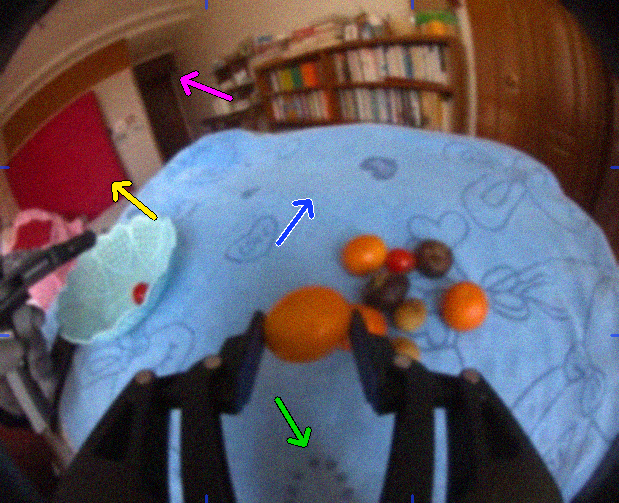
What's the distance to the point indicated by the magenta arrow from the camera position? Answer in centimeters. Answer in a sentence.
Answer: The depth is 335.0 cm.
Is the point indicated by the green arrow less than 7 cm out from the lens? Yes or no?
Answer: no
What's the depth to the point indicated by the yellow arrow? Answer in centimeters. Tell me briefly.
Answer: 232.0 cm, roughly.
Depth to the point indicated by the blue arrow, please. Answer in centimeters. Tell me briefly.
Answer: Around 32.2 cm.
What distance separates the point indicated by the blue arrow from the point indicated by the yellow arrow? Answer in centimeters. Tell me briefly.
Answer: Best guess: 339.1 cm.
